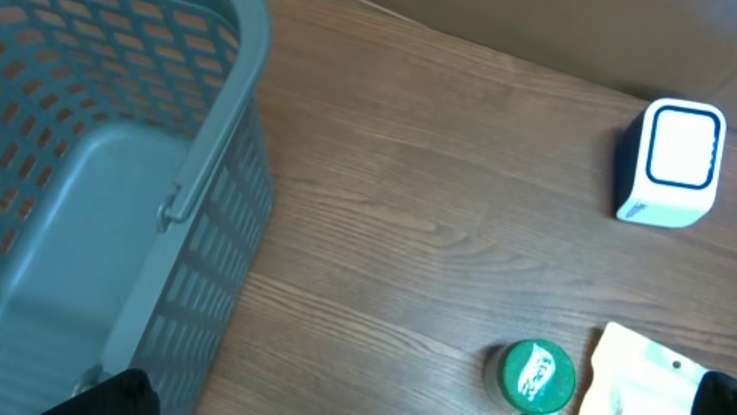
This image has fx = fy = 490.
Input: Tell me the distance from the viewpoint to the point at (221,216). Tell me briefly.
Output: The point at (221,216) appears at a camera distance of 0.372 m.
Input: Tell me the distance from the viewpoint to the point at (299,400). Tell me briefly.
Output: The point at (299,400) appears at a camera distance of 0.496 m.
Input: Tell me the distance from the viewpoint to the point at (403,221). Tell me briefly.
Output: The point at (403,221) appears at a camera distance of 0.559 m.
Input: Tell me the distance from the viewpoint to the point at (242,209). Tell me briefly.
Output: The point at (242,209) appears at a camera distance of 0.421 m.
